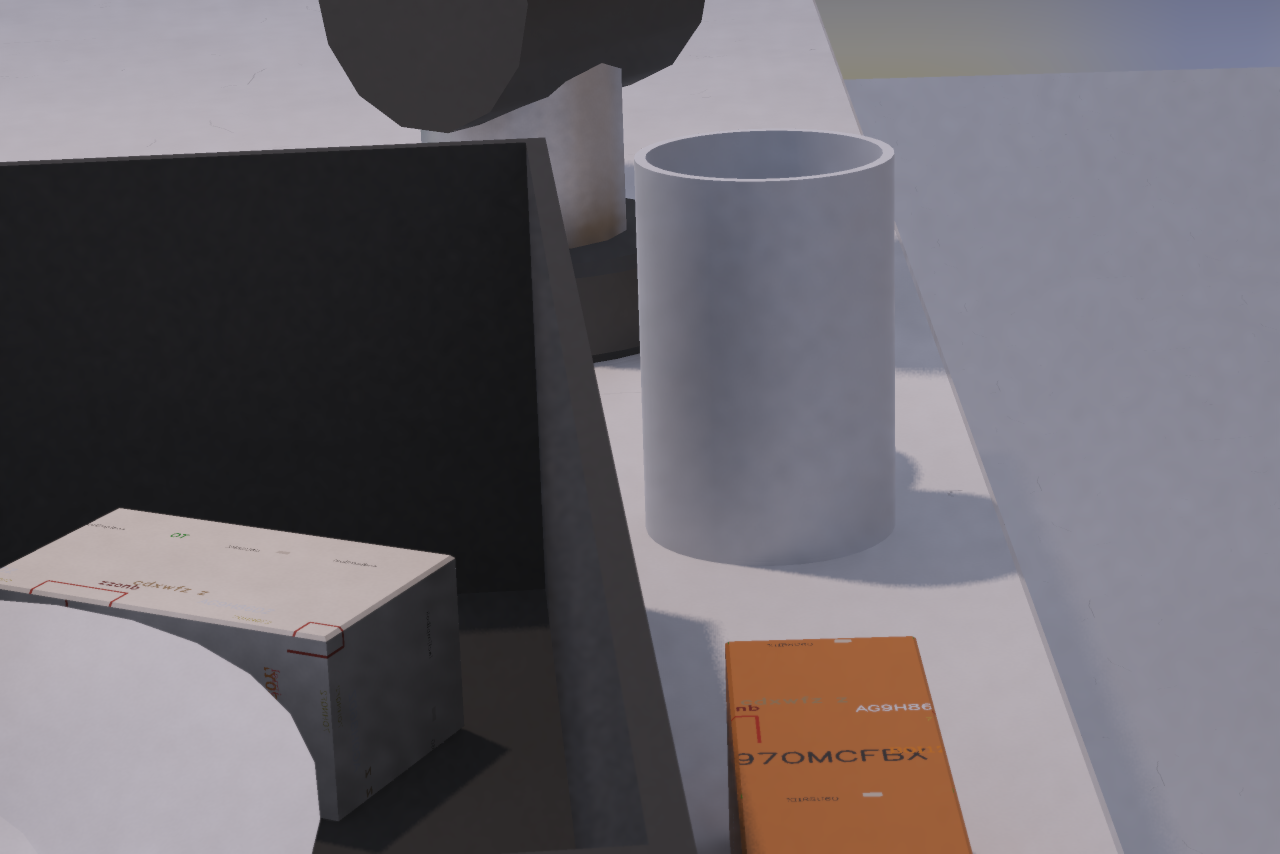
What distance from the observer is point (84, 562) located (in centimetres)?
60.4

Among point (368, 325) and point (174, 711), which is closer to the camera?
point (174, 711)

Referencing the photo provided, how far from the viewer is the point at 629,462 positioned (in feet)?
2.65

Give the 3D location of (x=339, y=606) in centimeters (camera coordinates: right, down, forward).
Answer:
(-6.4, 3.8, 57.3)

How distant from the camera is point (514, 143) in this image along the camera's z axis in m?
0.66

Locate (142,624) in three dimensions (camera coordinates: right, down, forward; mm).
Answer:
(-103, 41, 562)

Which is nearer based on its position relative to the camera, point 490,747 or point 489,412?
point 490,747

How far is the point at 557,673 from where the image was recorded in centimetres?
62.4

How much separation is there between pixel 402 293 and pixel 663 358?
0.263 feet

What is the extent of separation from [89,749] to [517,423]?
0.602 ft

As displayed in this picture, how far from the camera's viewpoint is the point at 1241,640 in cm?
229.8

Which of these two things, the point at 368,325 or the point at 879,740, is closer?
the point at 879,740

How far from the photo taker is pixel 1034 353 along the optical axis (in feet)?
10.37

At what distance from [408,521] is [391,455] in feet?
0.06

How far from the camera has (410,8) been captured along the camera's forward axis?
2.917ft

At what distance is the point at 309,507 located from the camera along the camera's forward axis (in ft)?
2.25

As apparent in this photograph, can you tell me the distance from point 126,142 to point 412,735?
2.522 feet

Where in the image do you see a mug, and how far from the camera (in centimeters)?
(767, 343), 70.0 centimeters
